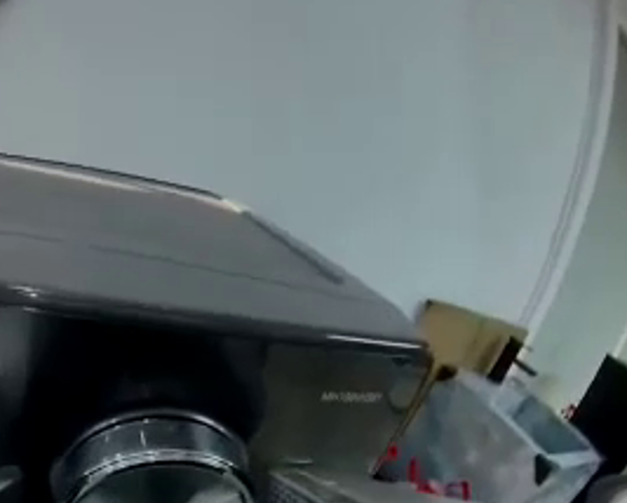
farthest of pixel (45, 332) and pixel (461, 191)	Pixel (461, 191)
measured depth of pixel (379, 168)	101.9cm
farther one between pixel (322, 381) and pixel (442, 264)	Pixel (442, 264)
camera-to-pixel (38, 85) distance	59.8cm
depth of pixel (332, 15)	85.9cm
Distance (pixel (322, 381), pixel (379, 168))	95.4cm
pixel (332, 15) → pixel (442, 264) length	77.3cm
